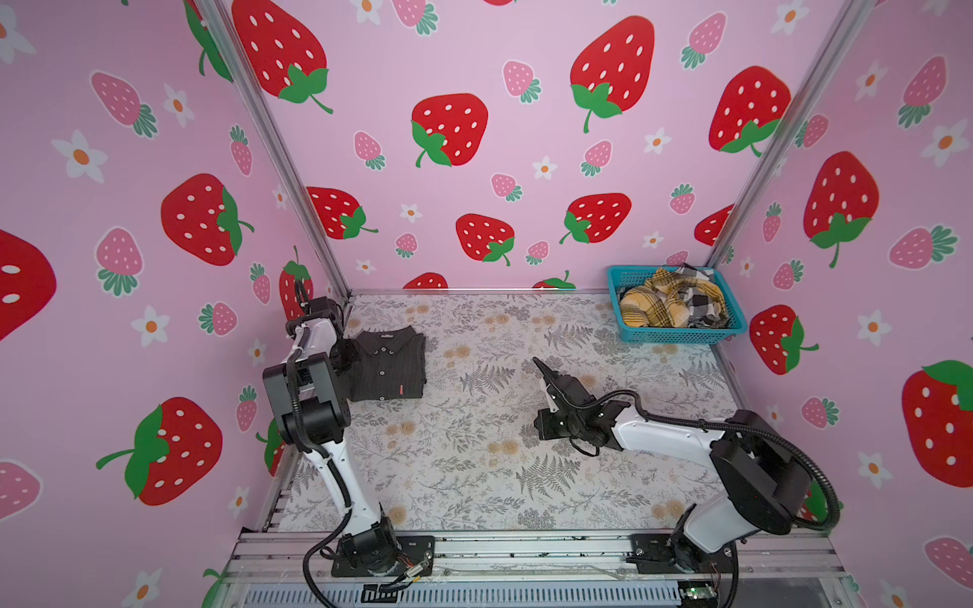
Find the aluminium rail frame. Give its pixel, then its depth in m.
(283, 569), 0.736 m
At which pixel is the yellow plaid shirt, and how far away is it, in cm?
(662, 301), 108.0 cm
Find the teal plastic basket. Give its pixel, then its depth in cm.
(619, 277), 117.5 cm
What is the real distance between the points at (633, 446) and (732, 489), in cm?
16.3
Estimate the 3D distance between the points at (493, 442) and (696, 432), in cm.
51.2
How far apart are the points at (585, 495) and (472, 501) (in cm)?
25.3
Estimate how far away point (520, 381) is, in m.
1.019
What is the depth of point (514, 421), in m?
0.945
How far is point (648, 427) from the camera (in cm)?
58.2
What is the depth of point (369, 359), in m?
1.017
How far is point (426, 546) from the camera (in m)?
0.759
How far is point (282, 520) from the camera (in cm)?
80.3
